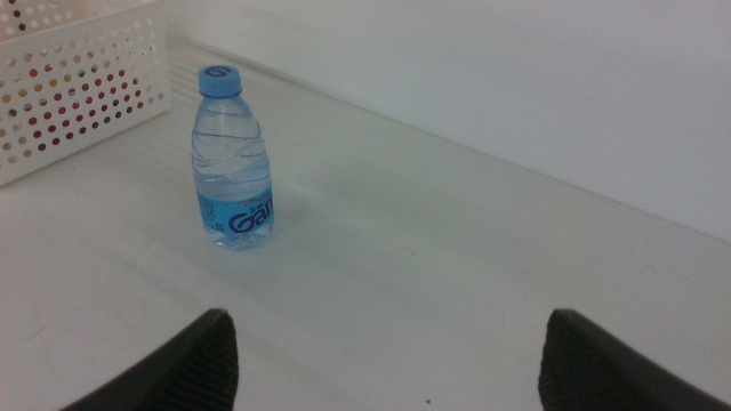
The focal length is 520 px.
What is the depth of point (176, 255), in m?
0.491
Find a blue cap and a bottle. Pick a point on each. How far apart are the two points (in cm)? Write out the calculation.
Blue cap: pixel (219, 78), depth ≈ 39.4 cm
Bottle: pixel (232, 171), depth ≈ 42.5 cm
Gap in the image plane ≈ 6.9 cm
Depth gap = 42.5 - 39.4 = 3.1 cm
Distance = √(gap in the image plane² + depth gap²) = √(6.9² + 3.1²) = 7.6 cm
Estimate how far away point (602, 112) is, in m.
0.552
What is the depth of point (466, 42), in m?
0.596
